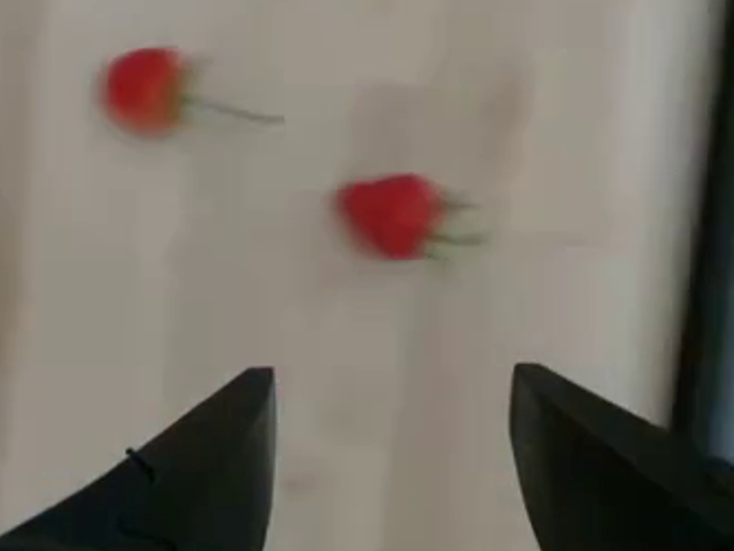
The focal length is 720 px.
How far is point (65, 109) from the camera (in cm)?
21.7
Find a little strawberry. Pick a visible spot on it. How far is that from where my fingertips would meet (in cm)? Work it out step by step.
Where the fingertips would meet: at (389, 395), depth: about 10.9 cm
Little strawberry: at (395, 206), depth: about 24.7 cm
Ahead = object depth - fingertip depth = 24.7 - 10.9 = 13.8 cm
Right of the fingertips: about 1.6 cm
Down from the fingertips: about -4.2 cm
Distance = sqrt(ahead^2 + right^2 + down^2) = sqrt(13.8^2 + 1.6^2 + (-4.2)^2) = 14.5 cm
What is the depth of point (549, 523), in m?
0.091
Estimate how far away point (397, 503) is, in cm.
28.7
